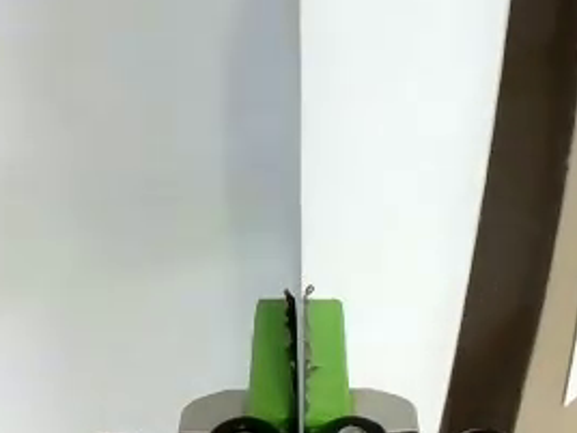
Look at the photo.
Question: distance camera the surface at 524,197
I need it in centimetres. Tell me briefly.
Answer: The surface at 524,197 lies at roughly 28.8 centimetres from the camera.

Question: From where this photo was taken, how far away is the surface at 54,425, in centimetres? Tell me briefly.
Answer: The surface at 54,425 is at a depth of 21.2 centimetres.

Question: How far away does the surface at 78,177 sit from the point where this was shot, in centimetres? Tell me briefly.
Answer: The depth of the surface at 78,177 is 19.1 centimetres.

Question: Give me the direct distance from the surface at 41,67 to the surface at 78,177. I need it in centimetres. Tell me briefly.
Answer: Straight-line distance, the surface at 41,67 to the surface at 78,177: 3.0 centimetres.

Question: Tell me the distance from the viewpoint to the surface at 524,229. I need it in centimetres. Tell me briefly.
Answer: From where the picture was taken, the surface at 524,229 is about 29.2 centimetres away.

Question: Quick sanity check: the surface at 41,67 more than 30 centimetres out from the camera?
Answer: No.

